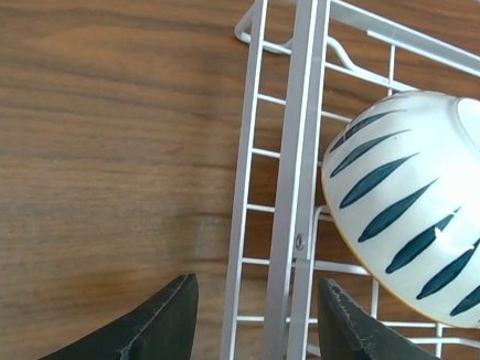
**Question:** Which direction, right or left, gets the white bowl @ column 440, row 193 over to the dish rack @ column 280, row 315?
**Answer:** left

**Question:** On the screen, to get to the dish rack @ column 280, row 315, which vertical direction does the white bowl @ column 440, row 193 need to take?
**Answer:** down

